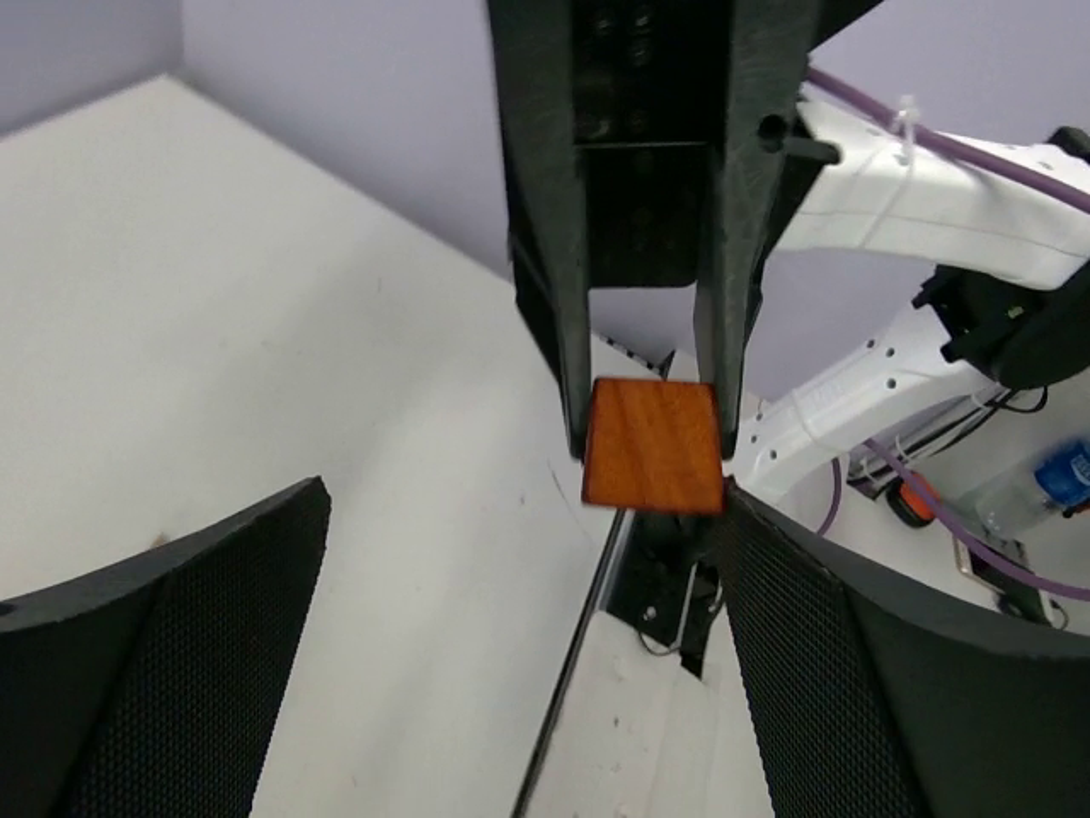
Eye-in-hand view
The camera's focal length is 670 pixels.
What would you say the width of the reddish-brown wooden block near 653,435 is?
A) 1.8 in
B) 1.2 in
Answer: B
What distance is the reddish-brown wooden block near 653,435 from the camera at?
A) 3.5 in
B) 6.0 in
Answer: B
